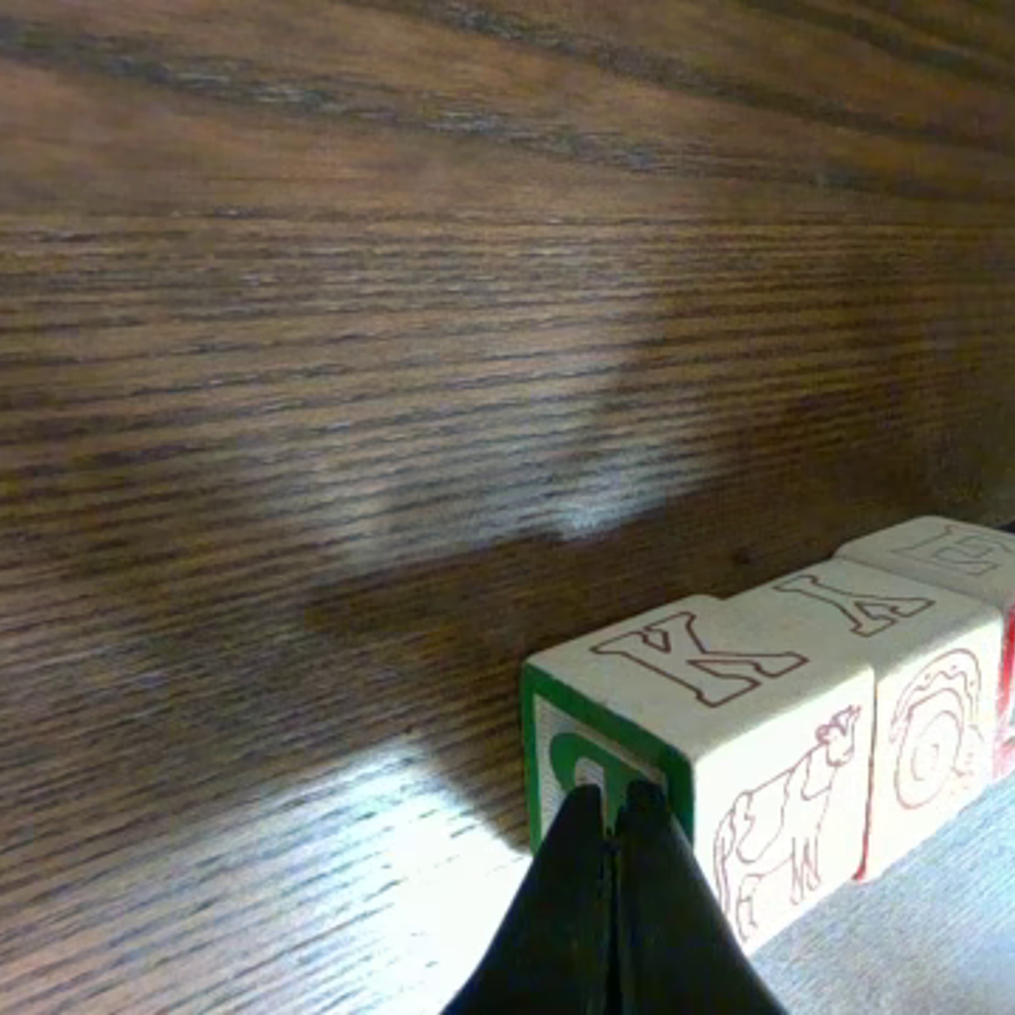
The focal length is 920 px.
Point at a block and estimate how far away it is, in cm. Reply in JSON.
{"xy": [692, 703], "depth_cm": 9.9}
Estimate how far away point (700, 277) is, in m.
0.120
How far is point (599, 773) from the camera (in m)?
0.101
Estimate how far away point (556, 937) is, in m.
0.065
